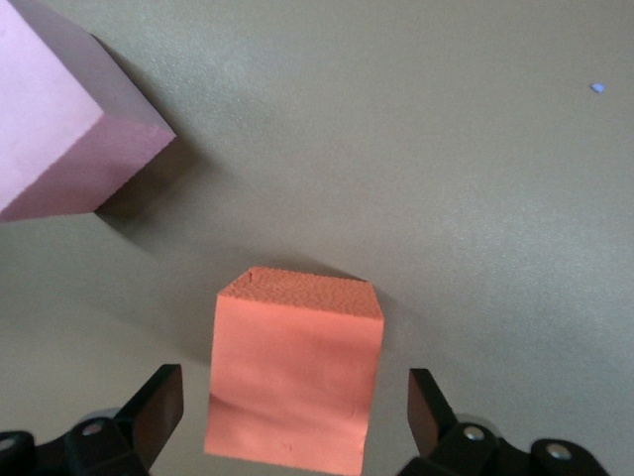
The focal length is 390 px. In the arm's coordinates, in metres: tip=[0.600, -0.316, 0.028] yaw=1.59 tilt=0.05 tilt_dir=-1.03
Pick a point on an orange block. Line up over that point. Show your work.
Orange block: pixel (291, 382)
Where the gripper would land: (296, 387)
Error right in the picture: about 0.002 m
Error up in the picture: about 0.016 m
Picture right, in the arm's axes = (cos(yaw), sin(yaw)) = (cos(1.59), sin(1.59)) = (-0.019, 1.000)
Picture up, in the arm's axes = (-sin(yaw), cos(yaw)) = (-1.000, -0.019)
Move = error right * picture right + error up * picture up = 0.002 * (-0.019, 1.000) + 0.016 * (-1.000, -0.019) = (-0.016, 0.002) m
New position = tip + move = (0.600, -0.316) + (-0.016, 0.002) = (0.584, -0.314) m
Length of the move = sqrt((-0.016)^2 + 0.002^2) = 0.016 m
Lined up before moving (within 0.02 m)? 0.016 < 0.02, so yes
